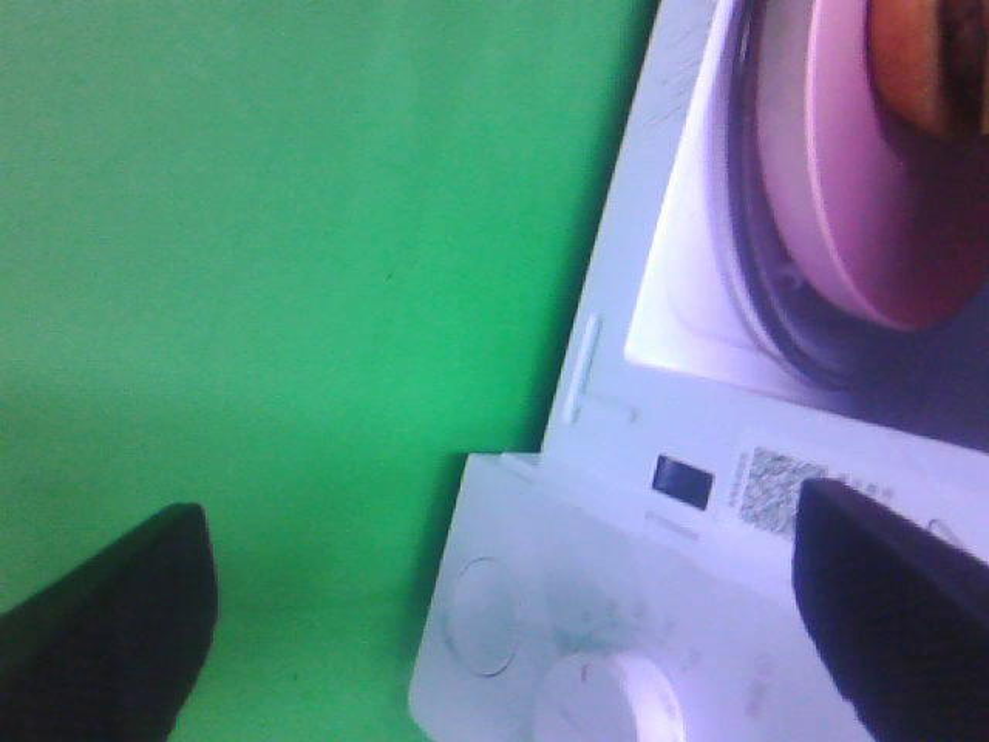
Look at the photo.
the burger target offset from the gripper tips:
Right by 16.5 cm / up by 6.6 cm / forward by 20.3 cm.
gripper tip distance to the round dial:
9.2 cm.
